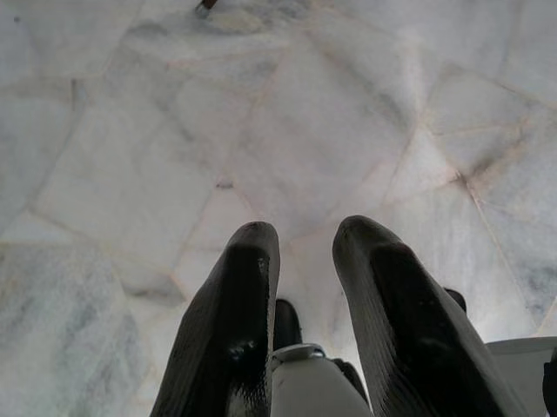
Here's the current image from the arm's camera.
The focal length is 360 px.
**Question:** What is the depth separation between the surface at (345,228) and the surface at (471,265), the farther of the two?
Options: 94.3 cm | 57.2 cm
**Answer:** 57.2 cm

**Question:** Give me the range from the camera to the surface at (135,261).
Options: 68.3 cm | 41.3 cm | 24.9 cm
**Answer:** 68.3 cm

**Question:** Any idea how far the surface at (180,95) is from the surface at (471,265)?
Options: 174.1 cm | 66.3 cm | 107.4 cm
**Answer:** 66.3 cm

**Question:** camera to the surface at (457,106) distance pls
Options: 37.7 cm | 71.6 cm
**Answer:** 71.6 cm

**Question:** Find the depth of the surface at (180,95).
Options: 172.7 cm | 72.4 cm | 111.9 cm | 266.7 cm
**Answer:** 72.4 cm

